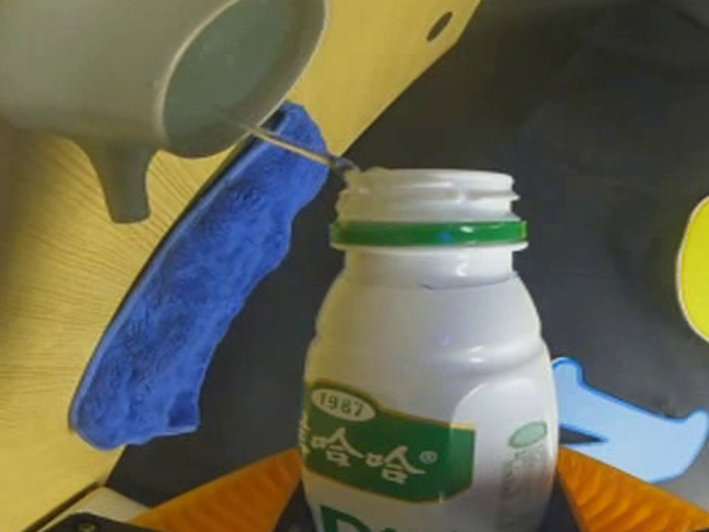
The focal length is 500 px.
> Looking at this photo, what's the depth of the spot at (580, 305)? Give it in centimetres.
about 57.2 cm
> how far away is the spot at (580, 305) from the spot at (388, 206)
Give it in centimetres.
about 55.7 cm
> The spot at (612, 49) nearer to the lens than the spot at (353, 463)?
no
> What's the depth of the spot at (470, 70) in this frame? Give it in centimetres.
about 73.8 cm
> From this vantage point, how far off is the spot at (621, 488)? Give it in centimetres.
about 9.6 cm
> how far between the spot at (470, 70) and the spot at (621, 488)
Give it in centimetres.
about 77.7 cm
> What is the Euclidean distance between the spot at (612, 49) and the spot at (365, 443)? Give it in centimetres.
about 85.1 cm
> I'd like the distance from the camera to the spot at (388, 206). Give it in centimetres.
about 9.1 cm
